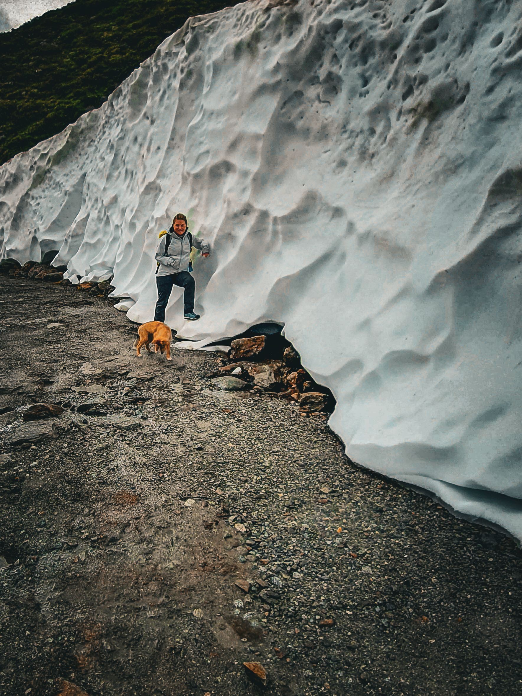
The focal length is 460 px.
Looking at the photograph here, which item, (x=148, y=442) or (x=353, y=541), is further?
(x=148, y=442)

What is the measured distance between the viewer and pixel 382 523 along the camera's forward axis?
2.33 metres

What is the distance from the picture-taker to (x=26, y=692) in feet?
5.03

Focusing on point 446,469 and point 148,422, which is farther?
point 148,422

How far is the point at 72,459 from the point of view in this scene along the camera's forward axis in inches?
110

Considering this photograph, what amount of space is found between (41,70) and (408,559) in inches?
771

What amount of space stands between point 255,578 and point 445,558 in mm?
860

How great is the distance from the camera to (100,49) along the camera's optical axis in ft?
52.0

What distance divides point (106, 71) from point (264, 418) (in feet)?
49.4

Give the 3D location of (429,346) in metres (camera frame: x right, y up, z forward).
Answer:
(1.07, 0.01, 2.95)

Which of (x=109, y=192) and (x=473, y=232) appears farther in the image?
(x=109, y=192)

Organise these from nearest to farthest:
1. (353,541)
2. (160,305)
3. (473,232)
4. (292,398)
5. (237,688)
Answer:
1. (237,688)
2. (353,541)
3. (473,232)
4. (292,398)
5. (160,305)

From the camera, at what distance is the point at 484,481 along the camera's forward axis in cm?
233

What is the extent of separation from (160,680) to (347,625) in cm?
72

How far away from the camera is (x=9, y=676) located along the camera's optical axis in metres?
1.58

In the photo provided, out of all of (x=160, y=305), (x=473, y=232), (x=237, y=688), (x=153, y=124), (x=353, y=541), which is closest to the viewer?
(x=237, y=688)

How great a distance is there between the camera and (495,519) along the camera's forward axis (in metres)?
2.23

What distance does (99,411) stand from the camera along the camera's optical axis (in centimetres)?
346

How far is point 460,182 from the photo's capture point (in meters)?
3.07

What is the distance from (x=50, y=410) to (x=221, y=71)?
4736mm

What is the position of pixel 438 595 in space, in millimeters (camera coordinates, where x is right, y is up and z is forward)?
(736, -1030, 1931)

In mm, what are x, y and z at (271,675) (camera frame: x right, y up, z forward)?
(36, -1150, 1630)

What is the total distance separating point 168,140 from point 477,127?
4838 mm
